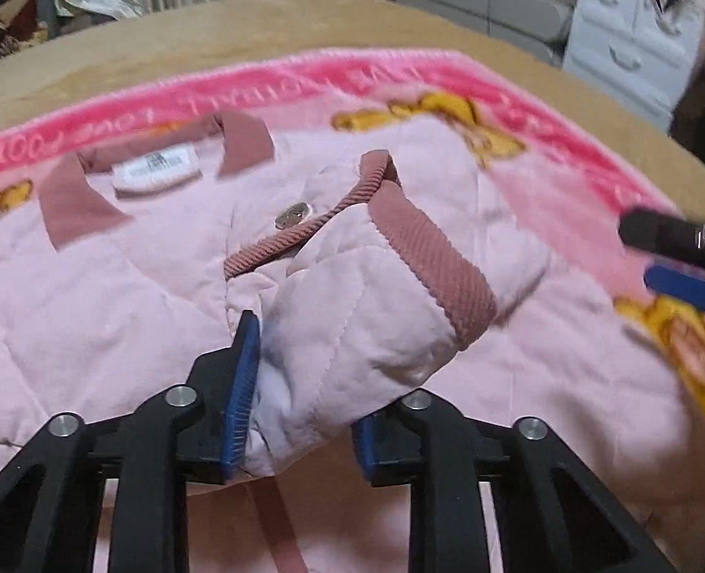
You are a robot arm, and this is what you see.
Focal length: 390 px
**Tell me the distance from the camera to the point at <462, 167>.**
298 millimeters

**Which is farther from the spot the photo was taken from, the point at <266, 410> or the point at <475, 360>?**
the point at <475, 360>

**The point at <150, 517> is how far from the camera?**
48 millimeters

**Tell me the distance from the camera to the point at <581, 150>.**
433 millimeters

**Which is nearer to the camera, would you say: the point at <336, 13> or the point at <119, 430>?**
the point at <119, 430>

